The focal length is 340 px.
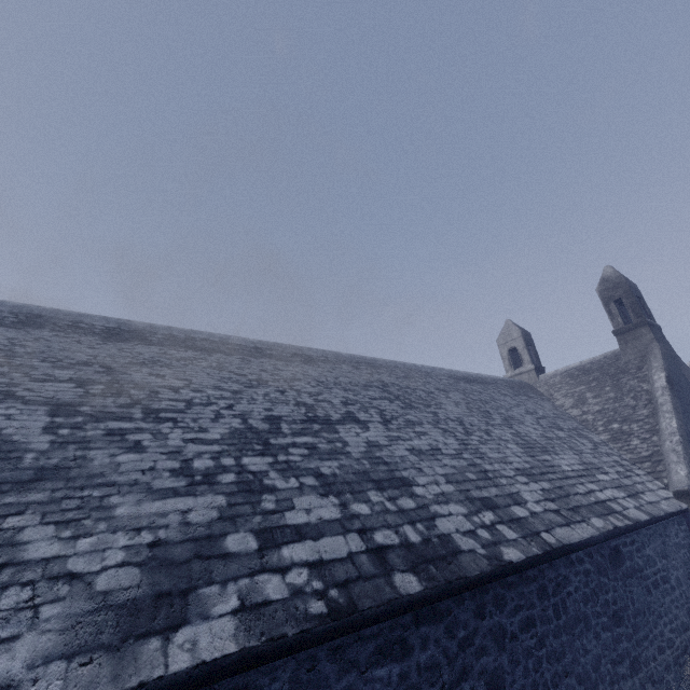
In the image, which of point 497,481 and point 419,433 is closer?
point 497,481

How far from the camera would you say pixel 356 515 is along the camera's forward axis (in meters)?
4.82

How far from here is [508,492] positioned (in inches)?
268

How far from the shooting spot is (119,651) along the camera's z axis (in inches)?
102

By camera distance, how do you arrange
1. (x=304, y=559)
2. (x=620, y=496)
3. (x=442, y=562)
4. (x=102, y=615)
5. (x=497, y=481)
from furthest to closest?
(x=620, y=496)
(x=497, y=481)
(x=442, y=562)
(x=304, y=559)
(x=102, y=615)

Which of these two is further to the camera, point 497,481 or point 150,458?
point 497,481

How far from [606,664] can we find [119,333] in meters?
11.9

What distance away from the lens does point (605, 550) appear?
6.55 meters

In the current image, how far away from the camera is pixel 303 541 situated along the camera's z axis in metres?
4.11

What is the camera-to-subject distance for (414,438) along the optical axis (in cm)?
786

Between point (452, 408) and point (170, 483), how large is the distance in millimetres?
8641

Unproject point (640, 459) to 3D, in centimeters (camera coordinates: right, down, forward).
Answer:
(956, 371, 1115)

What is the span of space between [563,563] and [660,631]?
2956 mm

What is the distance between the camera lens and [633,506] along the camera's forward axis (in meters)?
7.98

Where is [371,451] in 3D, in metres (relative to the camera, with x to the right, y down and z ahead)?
(0.51, 2.06, 6.70)

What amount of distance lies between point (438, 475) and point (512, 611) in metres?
2.22

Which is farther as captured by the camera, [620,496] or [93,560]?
[620,496]

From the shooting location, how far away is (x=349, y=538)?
4.38 m

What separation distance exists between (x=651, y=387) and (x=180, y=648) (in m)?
16.7

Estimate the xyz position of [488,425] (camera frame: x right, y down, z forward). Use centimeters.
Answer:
(431, 241, 1034)

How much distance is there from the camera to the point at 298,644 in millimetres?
3080

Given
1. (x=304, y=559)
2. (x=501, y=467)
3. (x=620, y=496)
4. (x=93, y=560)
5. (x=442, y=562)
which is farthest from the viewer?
(x=620, y=496)

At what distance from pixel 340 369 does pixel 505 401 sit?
22.9 feet
